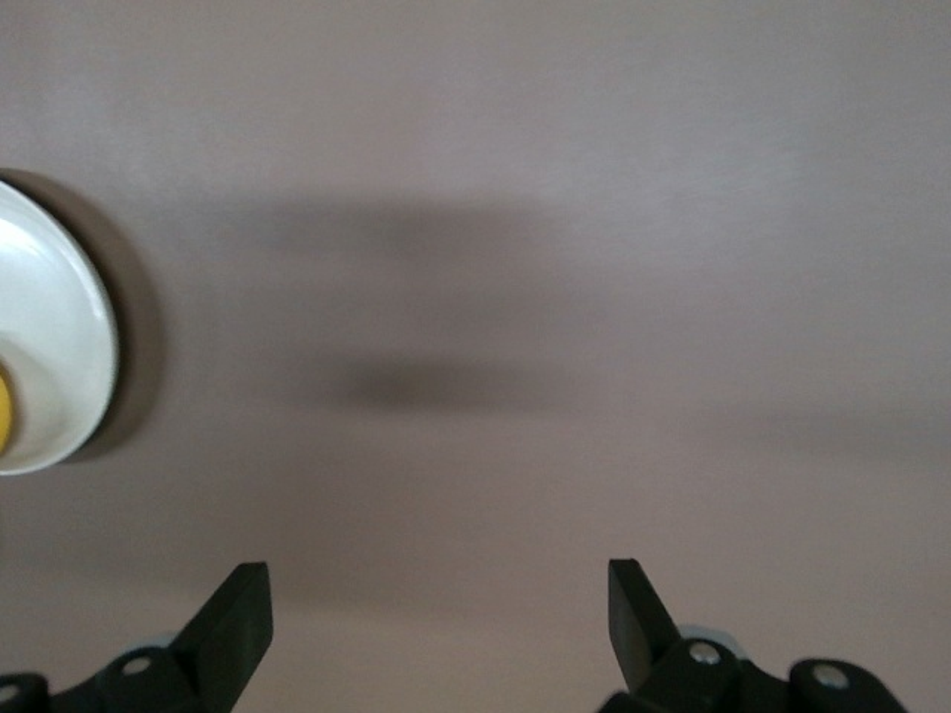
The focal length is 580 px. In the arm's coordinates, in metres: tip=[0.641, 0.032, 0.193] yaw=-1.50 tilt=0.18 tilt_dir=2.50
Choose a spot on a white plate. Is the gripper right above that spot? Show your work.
White plate: at (57, 323)
Spot straight below the gripper: (494, 379)
Offset right in the picture ≈ -0.277 m
Offset up in the picture ≈ 0.034 m
Picture right, in the arm's axes = (cos(yaw), sin(yaw)) = (cos(-1.50), sin(-1.50)) = (0.071, -0.997)
Picture up, in the arm's axes = (-sin(yaw), cos(yaw)) = (0.997, 0.071)
Move = offset right · picture right + offset up · picture up = -0.277 · (0.071, -0.997) + 0.034 · (0.997, 0.071) = (0.014, 0.279) m
Goal = tip + move = (0.641, 0.032) + (0.014, 0.279) = (0.655, 0.311) m
Distance to move = √(0.014² + 0.279²) = 0.279 m
Lined up (within 0.02 m)? 0.279 ≥ 0.02, so no
